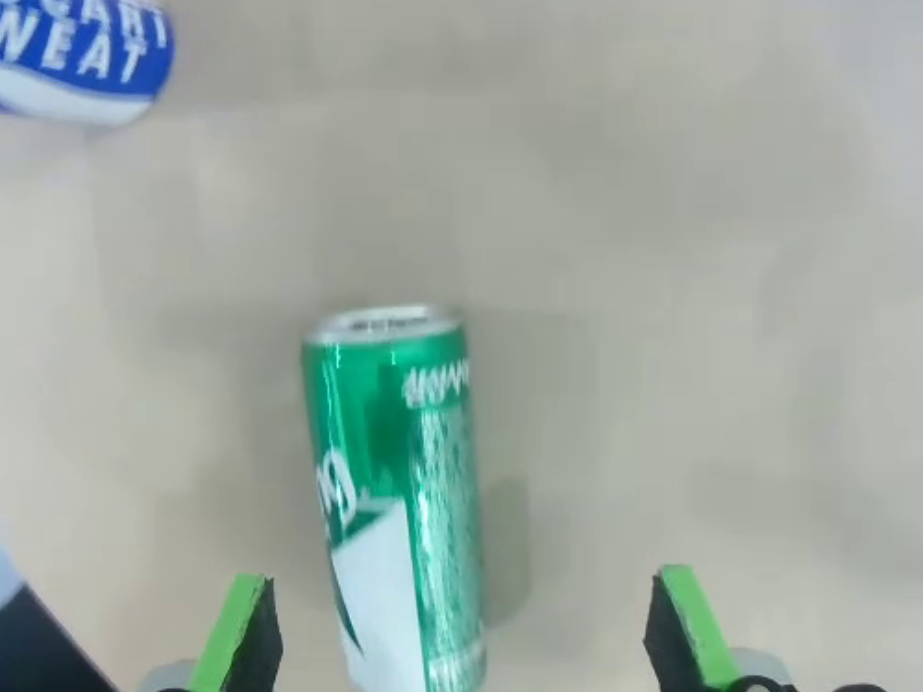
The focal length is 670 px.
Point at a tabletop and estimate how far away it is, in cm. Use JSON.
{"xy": [761, 230], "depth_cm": 19.2}
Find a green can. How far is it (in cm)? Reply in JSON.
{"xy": [393, 489], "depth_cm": 19.4}
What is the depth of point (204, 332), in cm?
24.4
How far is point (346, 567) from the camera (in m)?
0.21
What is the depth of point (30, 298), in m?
0.26
